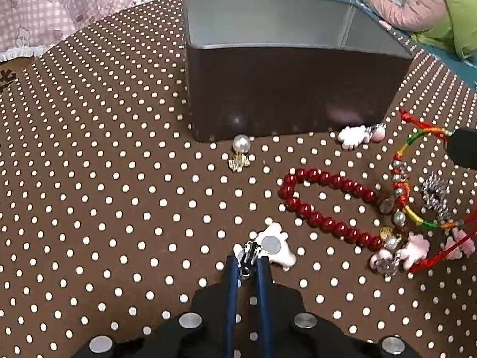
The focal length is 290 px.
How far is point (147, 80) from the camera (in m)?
0.21
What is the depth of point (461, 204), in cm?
17.2
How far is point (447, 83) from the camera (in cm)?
27.0
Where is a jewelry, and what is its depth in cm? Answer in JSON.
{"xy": [240, 159], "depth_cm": 16.9}
